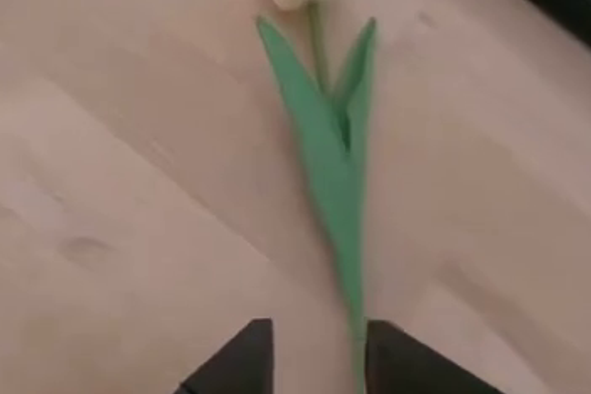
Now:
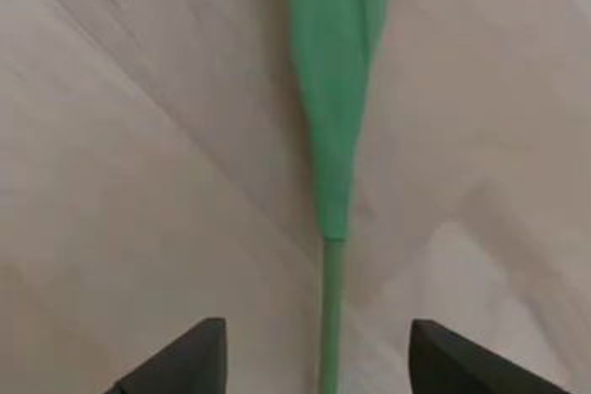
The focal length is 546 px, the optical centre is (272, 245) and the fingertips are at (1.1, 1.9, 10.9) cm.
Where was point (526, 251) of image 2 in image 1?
[492, 298]
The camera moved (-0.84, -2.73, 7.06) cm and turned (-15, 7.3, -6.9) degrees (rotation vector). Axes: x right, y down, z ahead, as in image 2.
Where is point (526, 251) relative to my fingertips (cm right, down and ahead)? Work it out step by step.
Match in image 1: (492, 298)
Lens distortion: small
Corrected for the turn = (492, 298) rotated by (15, -7.3, 6.9) degrees = (416, 176)
Parallax in x = 416 - 526 = -110 px
Pixels from centre = 416 - 272 = 144 px
Depth = (focal length * move right - pixels from centre * move ahead) / parallax = (546 * (-0.84) - 144 * 7.06) / (-110) = (-458.64 - 1016.64) / (-110) = -1475.28 / (-110) = 13.4 cm
Right of the camera = (x - centre x) * depth / focal length = (526 - 272) * 13.4 / 546 = 6.2 cm
Down from the camera = (y - centre y) * depth / focal length = (251 - 245) * 13.4 / 546 = 0.1 cm
Offset = (right, down, depth) - fingertips = (6.2, 0.1, 13.4) - (1.1, 1.9, 10.9) = (5.1, -1.8, 2.5) cm
Between the fingers? no
